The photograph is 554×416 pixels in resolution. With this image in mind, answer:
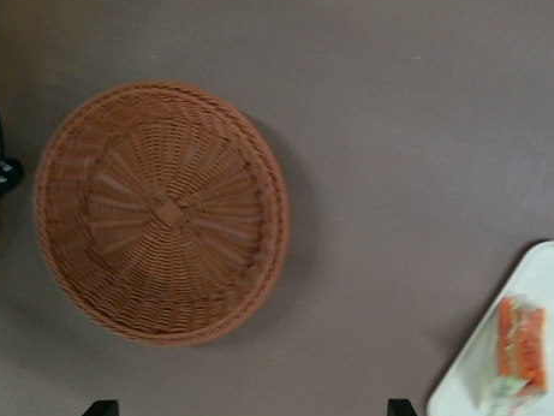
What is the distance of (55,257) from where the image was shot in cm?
55.1

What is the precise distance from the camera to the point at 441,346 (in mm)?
530

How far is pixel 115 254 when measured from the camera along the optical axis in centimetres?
57.7

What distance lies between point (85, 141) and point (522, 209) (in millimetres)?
494

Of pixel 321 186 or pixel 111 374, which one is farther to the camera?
pixel 111 374

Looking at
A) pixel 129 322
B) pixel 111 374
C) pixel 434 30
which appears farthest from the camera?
pixel 111 374

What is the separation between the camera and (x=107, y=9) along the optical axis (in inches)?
22.31

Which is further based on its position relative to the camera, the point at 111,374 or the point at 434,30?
the point at 111,374

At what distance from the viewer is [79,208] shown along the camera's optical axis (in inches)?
22.45

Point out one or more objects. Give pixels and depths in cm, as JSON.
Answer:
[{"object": "sandwich", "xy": [518, 354], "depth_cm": 46.8}, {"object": "round reddish-brown wicker basket", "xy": [158, 214], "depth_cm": 56.5}]

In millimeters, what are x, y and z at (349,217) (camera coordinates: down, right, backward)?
(11, 84, -535)

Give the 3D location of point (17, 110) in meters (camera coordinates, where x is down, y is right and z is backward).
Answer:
(-0.119, -0.316, -0.600)

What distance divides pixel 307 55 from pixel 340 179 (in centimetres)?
14.4

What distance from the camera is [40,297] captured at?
621 mm

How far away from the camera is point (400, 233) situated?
0.526 metres

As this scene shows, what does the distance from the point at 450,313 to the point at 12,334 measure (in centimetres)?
55.8

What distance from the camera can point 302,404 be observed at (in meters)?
0.568

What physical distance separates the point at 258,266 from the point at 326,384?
0.171 metres
